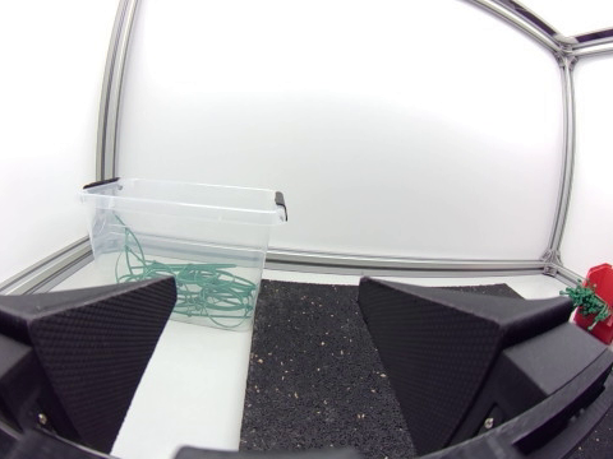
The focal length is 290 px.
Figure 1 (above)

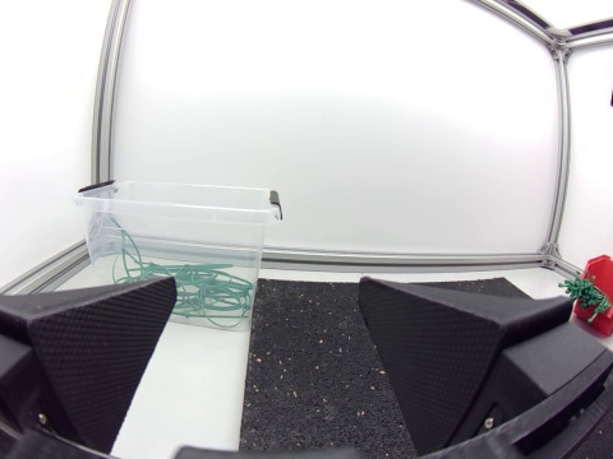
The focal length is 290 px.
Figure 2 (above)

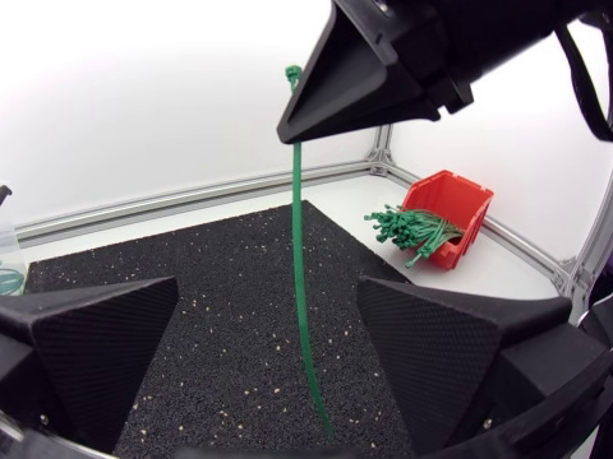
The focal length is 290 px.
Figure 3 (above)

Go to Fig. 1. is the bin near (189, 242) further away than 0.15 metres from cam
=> yes
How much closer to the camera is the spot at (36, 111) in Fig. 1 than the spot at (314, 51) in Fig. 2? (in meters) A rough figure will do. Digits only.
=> 0.26
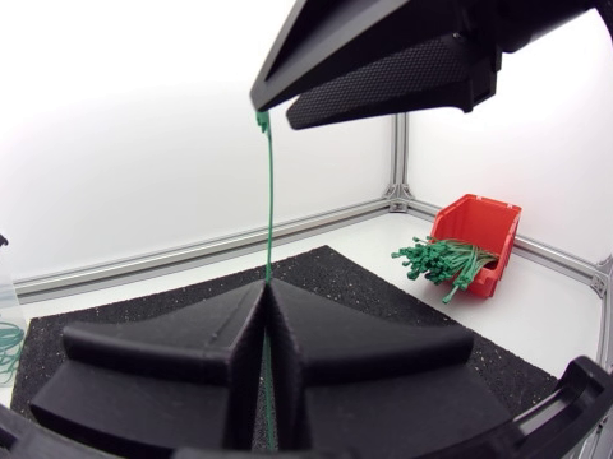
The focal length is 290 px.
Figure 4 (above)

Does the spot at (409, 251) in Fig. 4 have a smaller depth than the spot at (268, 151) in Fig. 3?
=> yes
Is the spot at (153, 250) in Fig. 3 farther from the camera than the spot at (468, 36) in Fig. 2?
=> no
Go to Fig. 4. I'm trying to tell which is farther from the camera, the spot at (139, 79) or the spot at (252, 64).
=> spot at (252, 64)
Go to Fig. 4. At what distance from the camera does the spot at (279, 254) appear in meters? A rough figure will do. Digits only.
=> 0.62
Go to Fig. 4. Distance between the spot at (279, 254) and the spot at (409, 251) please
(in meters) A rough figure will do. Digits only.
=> 0.29
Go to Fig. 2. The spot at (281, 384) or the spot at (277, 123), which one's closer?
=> spot at (281, 384)
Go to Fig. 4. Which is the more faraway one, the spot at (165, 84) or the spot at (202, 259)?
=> spot at (202, 259)
